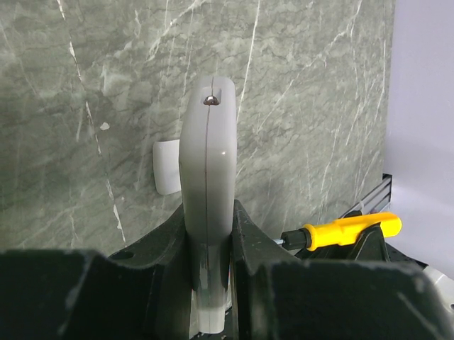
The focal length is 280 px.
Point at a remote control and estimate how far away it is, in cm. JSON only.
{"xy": [207, 163], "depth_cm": 7.8}
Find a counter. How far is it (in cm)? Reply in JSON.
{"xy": [319, 85], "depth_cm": 40.3}
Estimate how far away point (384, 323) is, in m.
0.030
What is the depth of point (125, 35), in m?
0.212
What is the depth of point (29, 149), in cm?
18.4
